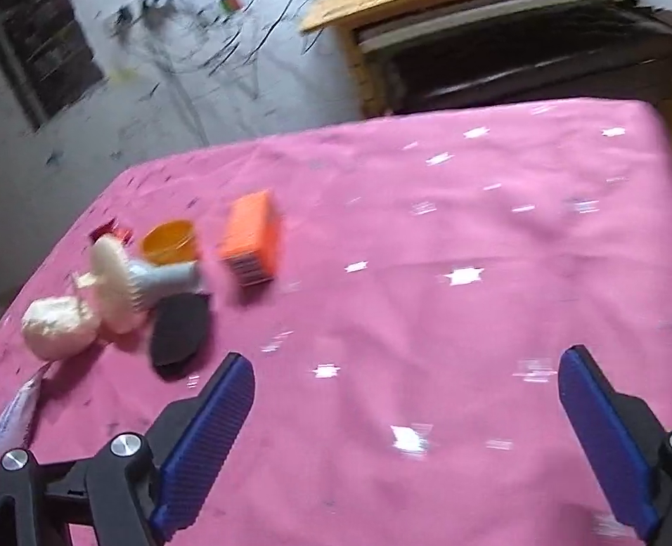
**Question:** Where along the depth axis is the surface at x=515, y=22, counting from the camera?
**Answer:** approx. 1.121 m

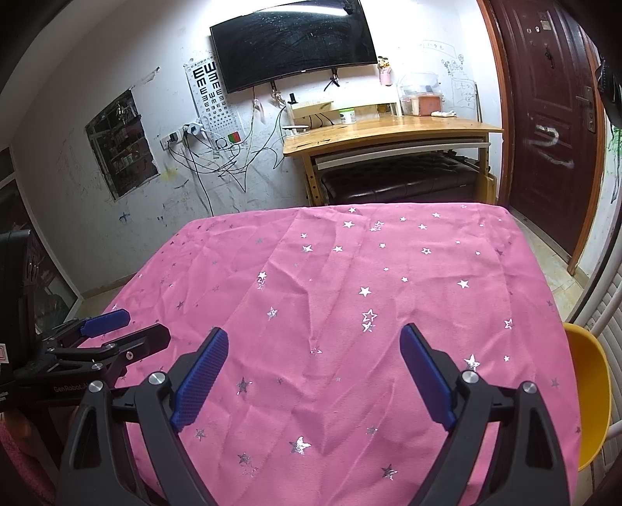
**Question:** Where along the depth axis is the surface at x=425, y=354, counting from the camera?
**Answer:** approx. 0.084 m

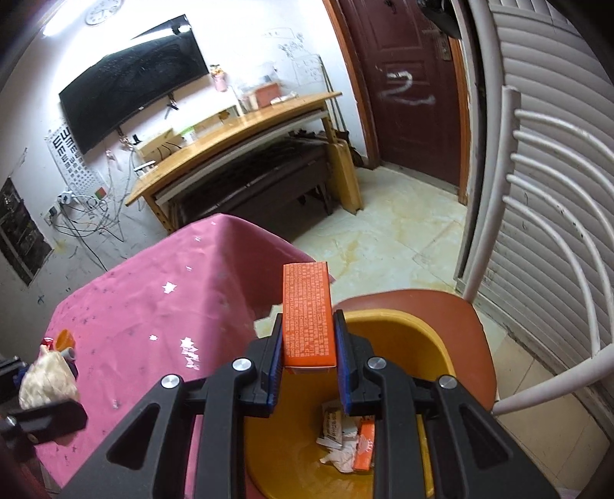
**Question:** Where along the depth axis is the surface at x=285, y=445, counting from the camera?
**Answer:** approx. 0.260 m

